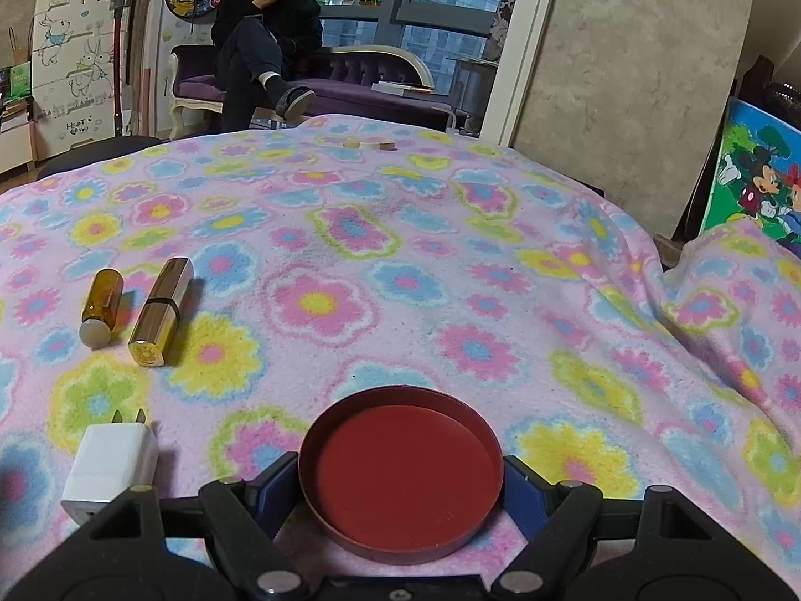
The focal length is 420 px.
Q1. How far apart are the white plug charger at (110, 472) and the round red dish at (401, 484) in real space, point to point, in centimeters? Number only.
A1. 10.6

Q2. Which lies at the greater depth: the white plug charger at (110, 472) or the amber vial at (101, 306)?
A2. amber vial

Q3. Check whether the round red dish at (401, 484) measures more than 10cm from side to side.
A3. no

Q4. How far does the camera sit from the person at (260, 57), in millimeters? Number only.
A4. 1071

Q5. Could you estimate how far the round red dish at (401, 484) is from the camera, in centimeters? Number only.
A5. 13.2

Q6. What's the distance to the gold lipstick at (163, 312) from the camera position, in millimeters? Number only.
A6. 189

